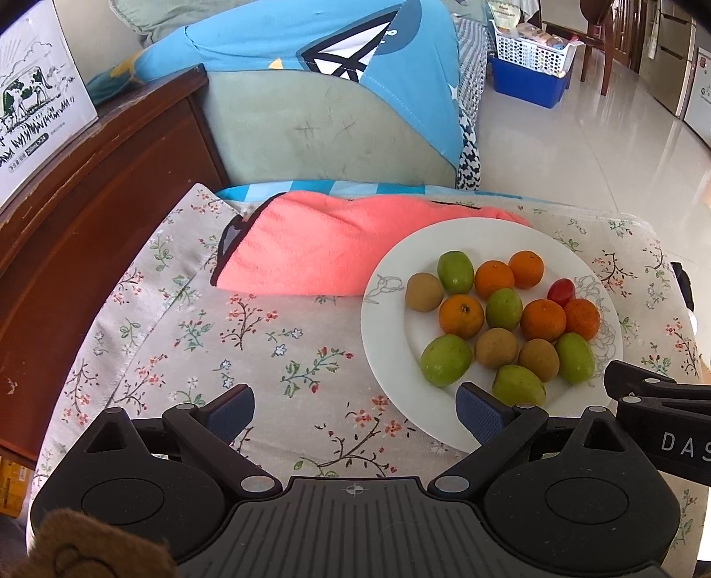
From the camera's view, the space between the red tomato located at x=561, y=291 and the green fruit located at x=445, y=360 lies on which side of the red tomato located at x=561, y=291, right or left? left
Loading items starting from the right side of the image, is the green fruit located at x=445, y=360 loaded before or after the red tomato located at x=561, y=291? after
